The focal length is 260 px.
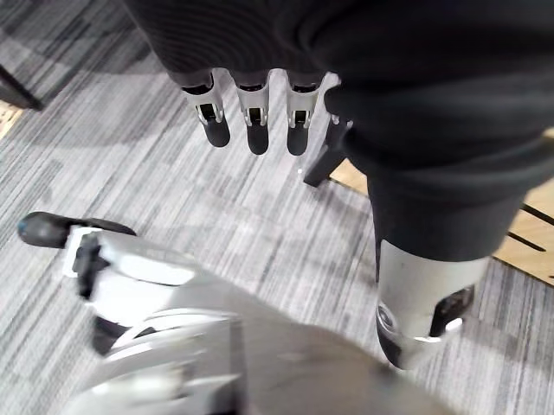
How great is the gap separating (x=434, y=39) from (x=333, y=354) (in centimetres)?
12.2

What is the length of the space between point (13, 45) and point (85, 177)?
16.05 inches

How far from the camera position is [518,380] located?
623 mm

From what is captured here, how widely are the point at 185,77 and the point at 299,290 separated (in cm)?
53.4

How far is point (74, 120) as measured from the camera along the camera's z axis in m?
0.606

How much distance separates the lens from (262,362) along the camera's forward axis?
4.33 inches

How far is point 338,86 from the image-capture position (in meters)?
0.061

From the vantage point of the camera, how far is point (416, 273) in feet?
0.263

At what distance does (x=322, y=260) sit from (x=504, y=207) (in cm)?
55.7

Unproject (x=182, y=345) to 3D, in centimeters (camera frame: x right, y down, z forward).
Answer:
(-5.1, 6.5, 13.2)

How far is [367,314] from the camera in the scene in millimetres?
588

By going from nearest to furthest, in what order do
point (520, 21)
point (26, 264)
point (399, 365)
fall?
point (520, 21) → point (399, 365) → point (26, 264)

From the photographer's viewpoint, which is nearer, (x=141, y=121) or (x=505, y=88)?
(x=505, y=88)

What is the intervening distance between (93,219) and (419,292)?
598 millimetres

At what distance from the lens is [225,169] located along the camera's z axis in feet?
2.041

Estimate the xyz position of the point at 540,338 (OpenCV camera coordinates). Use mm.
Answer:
(642, 308, 649)

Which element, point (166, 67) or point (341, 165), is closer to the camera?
point (166, 67)

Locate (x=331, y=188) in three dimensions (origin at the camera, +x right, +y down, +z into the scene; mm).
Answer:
(117, -69, 645)

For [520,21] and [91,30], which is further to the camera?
[91,30]

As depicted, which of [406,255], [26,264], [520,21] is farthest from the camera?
[26,264]

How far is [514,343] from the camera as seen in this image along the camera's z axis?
638mm

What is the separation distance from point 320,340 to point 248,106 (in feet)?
0.446

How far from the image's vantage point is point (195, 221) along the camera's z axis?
588 millimetres
